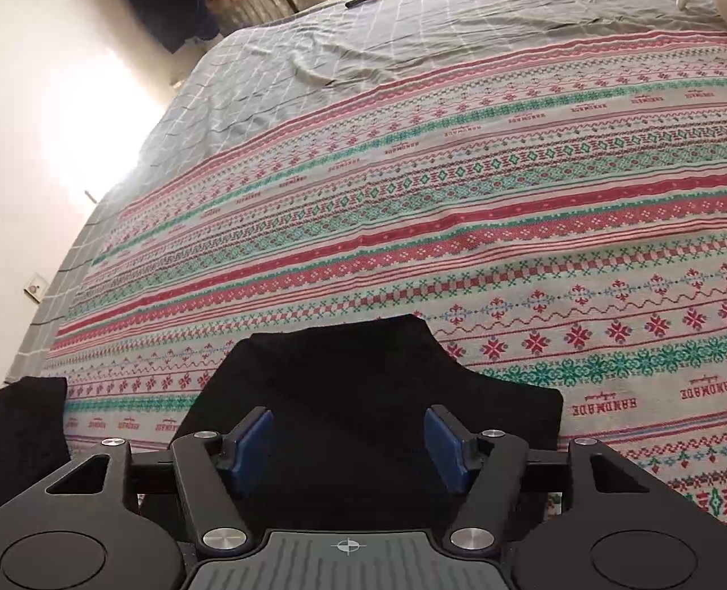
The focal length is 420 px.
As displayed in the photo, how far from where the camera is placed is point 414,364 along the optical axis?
0.861 ft

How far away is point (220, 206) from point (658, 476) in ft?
1.811

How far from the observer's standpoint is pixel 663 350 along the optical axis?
0.673 ft

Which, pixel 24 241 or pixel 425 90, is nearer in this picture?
pixel 425 90

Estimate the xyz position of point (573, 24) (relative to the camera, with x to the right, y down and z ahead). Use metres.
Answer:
(0.304, -0.395, 0.465)

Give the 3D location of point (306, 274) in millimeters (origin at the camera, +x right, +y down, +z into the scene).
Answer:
(-51, -19, 378)

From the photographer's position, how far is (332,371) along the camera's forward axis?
0.925ft

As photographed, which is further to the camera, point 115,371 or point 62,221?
point 62,221

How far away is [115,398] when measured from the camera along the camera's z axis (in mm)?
402

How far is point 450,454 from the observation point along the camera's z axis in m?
0.099

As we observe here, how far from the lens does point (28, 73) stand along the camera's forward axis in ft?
3.700

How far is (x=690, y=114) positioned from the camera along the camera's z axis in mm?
291

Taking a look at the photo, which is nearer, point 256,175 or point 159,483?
point 159,483

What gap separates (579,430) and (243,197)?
464mm

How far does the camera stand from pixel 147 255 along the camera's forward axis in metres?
0.568

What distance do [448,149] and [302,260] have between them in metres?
0.181

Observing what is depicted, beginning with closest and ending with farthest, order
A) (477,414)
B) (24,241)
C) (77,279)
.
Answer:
1. (477,414)
2. (77,279)
3. (24,241)

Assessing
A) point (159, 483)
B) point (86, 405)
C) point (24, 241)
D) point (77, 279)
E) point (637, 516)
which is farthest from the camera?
point (24, 241)

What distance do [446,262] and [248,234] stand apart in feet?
0.806

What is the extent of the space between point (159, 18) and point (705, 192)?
233.8 centimetres

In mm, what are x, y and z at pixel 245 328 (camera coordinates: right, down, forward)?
(-106, 30, 370)

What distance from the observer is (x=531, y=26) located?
506mm

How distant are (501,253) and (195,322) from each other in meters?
0.303
